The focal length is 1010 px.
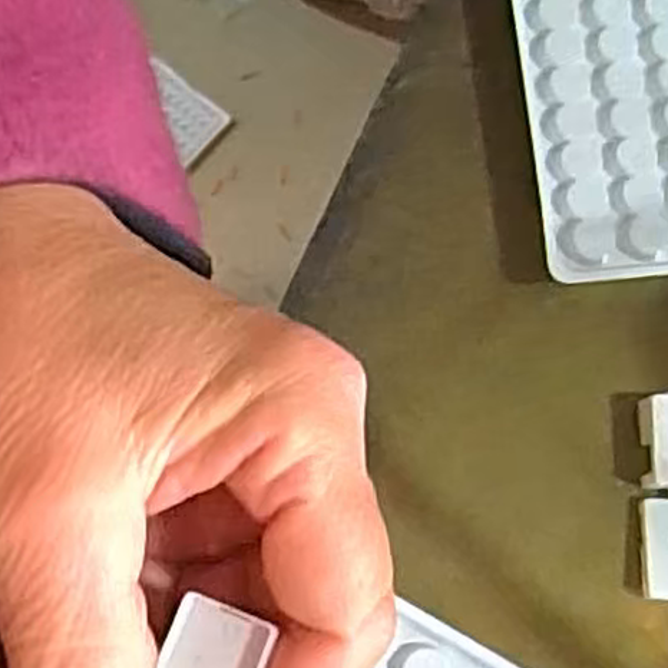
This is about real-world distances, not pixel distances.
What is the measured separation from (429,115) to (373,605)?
16.2 centimetres

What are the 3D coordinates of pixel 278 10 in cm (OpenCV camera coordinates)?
(-5.8, -34.6, 109.7)

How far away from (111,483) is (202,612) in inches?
1.33

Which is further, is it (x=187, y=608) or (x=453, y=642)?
(x=453, y=642)

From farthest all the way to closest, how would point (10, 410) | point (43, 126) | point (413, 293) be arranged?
point (413, 293)
point (43, 126)
point (10, 410)

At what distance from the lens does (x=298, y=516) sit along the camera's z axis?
0.18 meters

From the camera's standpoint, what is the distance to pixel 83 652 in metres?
0.17

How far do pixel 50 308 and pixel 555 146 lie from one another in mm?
162

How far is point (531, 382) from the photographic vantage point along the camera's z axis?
0.28m

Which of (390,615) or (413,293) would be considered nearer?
(390,615)

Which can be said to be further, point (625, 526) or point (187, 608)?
point (625, 526)

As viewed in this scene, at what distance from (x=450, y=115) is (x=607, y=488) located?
0.12 meters

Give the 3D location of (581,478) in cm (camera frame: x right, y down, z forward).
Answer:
(6.8, 4.0, 27.4)

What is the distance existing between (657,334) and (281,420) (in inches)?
5.80

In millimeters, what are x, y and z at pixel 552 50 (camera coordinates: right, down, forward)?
(63, -82, 291)

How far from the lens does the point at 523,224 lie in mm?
285

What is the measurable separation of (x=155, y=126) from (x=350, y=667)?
0.12m

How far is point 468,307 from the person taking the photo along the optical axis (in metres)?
0.28

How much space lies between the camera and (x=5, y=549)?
0.17 m

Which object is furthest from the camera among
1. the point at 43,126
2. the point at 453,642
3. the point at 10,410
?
the point at 453,642

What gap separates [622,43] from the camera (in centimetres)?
29.3

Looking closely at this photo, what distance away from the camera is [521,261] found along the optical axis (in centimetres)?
28.5

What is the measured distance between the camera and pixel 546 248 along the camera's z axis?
279mm
